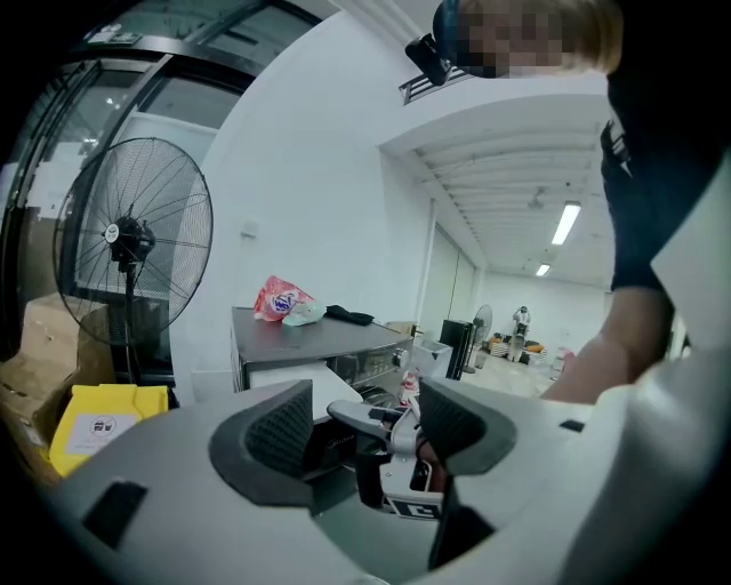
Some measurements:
Tell me the distance from the camera to the surface at <377, 423>.
[a] 0.18 m
[b] 0.35 m
[c] 0.67 m
Answer: [a] 0.18 m
Depth of the surface at <430, 325> minus depth of the surface at <394, 251>?
[a] 1.15 m
[b] 2.02 m
Answer: [a] 1.15 m
I'm trying to tell which is farther from the camera, the surface at <427, 323> or the surface at <404, 179>.
[a] the surface at <427, 323>
[b] the surface at <404, 179>
Answer: [a] the surface at <427, 323>
How much distance lies between the surface at <394, 251> and the surface at <404, 179>, point to point?
[a] 1.86 m
[b] 0.89 m
Answer: [b] 0.89 m
Distance of the surface at <362, 297> from the lens?
[a] 1.55 m
[b] 6.01 m
[c] 3.05 m
Answer: [a] 1.55 m
